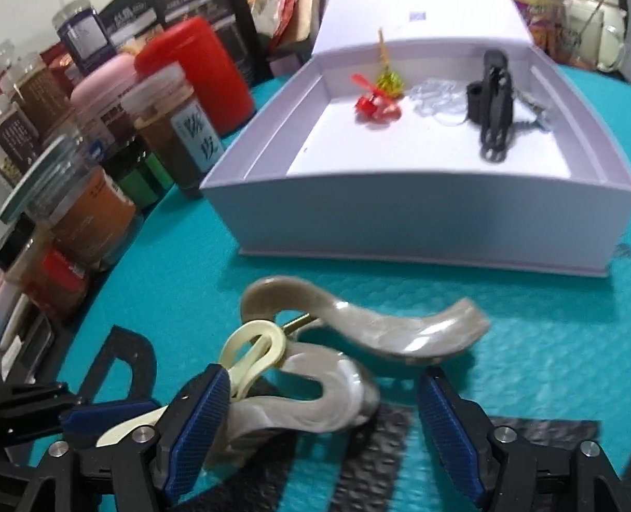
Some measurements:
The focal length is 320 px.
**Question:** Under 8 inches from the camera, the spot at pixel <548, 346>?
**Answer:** Yes

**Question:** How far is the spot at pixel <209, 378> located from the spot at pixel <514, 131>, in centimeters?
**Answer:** It's about 25.7 centimeters.

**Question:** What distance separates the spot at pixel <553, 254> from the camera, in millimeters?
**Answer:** I'd estimate 120 millimeters.

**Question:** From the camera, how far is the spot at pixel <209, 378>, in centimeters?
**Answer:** I'd estimate 10.0 centimeters.

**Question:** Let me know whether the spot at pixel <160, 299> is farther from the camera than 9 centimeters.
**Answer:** Yes

